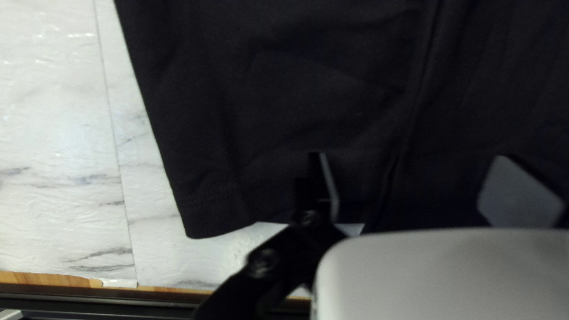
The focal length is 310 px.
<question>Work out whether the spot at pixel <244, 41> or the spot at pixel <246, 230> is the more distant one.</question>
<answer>For the spot at pixel <244, 41> versus the spot at pixel <246, 230>, the deeper object is the spot at pixel <246, 230>.</answer>
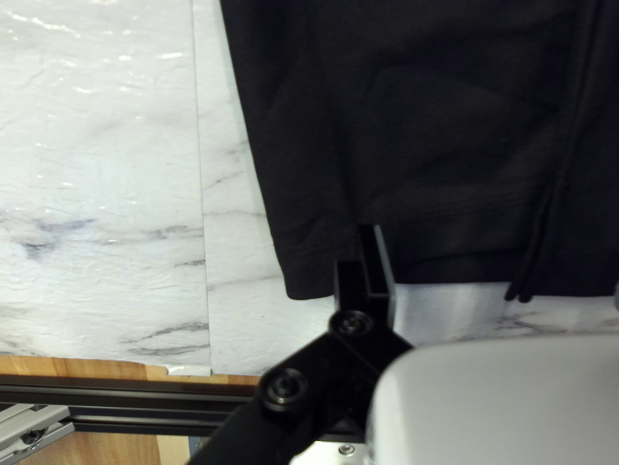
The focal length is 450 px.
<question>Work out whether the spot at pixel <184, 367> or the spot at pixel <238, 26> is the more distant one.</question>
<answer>For the spot at pixel <184, 367> versus the spot at pixel <238, 26>, the deeper object is the spot at pixel <184, 367>.</answer>
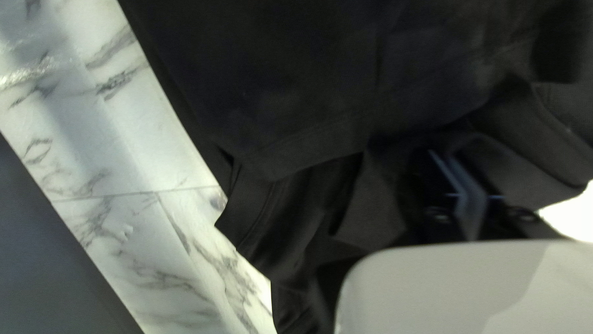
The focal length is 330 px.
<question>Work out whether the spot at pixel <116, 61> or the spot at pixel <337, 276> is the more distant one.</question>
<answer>For the spot at pixel <116, 61> versus the spot at pixel <337, 276>, the deeper object is the spot at pixel <116, 61>.</answer>
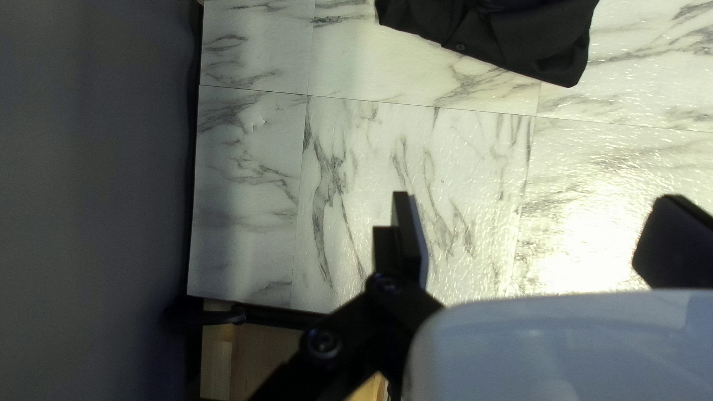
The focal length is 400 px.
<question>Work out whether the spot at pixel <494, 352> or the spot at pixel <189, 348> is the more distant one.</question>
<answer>For the spot at pixel <494, 352> versus the spot at pixel <189, 348>, the deeper object is the spot at pixel <189, 348>.</answer>
